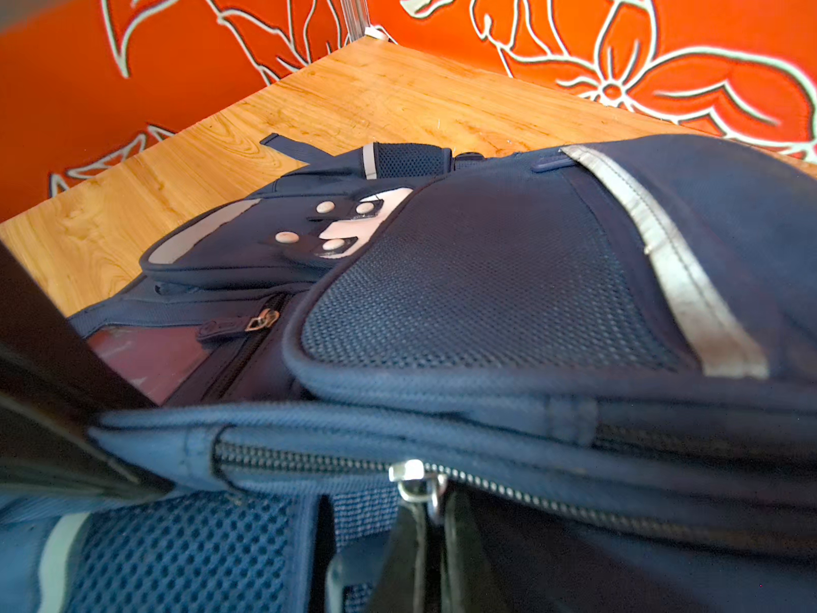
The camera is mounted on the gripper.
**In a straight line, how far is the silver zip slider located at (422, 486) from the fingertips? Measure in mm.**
16mm

